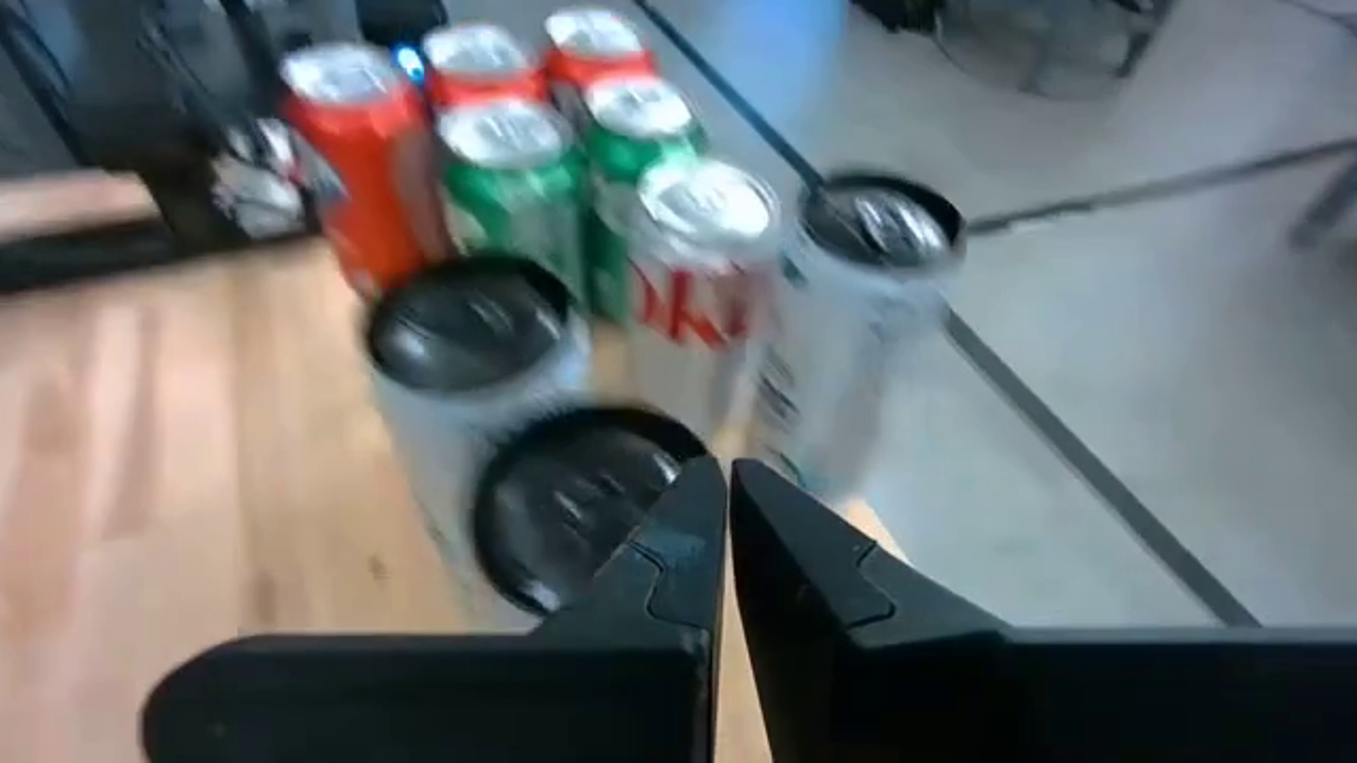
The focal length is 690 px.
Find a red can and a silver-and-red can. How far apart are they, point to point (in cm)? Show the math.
Red can: at (482, 66), depth ≈ 34.4 cm
Silver-and-red can: at (596, 45), depth ≈ 37.0 cm
Difference across the image ≈ 5.9 cm
Depth difference = 37.0 - 34.4 = 2.6 cm
Distance = √(difference across the image² + depth difference²) = √(5.9² + 2.6²) = 6.4 cm
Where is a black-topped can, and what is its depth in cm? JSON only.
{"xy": [478, 331], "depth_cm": 17.2}
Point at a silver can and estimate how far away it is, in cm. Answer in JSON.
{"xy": [874, 251], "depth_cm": 20.7}
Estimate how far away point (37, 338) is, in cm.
55.5
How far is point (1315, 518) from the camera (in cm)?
150.2
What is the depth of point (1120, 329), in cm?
189.4
